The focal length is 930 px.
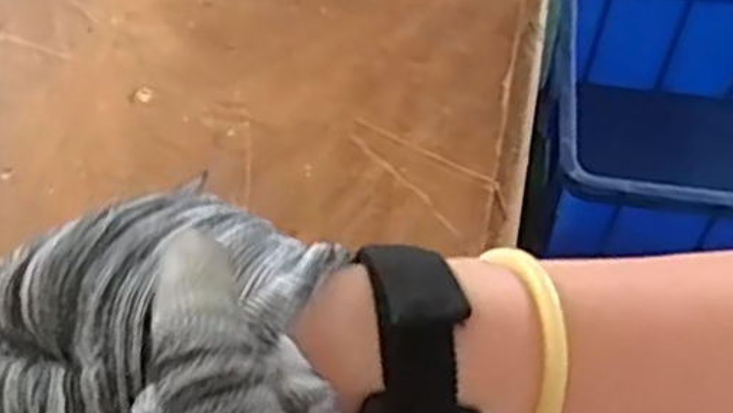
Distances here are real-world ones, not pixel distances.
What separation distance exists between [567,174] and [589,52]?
38.7 centimetres

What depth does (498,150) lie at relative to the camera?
0.473m

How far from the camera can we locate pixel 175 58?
1.646 ft

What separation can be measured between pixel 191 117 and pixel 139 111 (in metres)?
0.028

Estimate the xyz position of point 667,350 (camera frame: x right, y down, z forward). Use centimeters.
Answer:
(8.6, 4.1, 27.0)

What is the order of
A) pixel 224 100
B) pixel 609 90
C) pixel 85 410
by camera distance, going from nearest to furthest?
pixel 85 410, pixel 224 100, pixel 609 90

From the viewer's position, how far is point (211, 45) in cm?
51.0

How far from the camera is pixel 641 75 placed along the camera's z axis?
1.406 meters

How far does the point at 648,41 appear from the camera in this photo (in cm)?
136.0

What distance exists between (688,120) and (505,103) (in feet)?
3.319

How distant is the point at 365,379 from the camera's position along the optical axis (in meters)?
0.252

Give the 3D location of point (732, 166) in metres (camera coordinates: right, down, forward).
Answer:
(0.541, -0.060, 1.381)

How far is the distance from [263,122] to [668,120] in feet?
3.509

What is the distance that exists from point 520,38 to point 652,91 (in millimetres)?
965

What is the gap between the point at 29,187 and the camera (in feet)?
1.474

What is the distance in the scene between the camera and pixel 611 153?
1.396 metres

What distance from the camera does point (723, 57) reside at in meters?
1.366

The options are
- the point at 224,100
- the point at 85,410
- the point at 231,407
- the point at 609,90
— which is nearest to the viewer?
the point at 231,407

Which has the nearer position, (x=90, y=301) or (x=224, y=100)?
(x=90, y=301)

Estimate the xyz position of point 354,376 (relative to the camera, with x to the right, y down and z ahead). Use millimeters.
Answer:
(-3, 46, 254)

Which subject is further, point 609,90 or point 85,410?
point 609,90

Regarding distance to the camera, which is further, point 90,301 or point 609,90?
point 609,90

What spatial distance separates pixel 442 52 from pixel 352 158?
0.290 feet
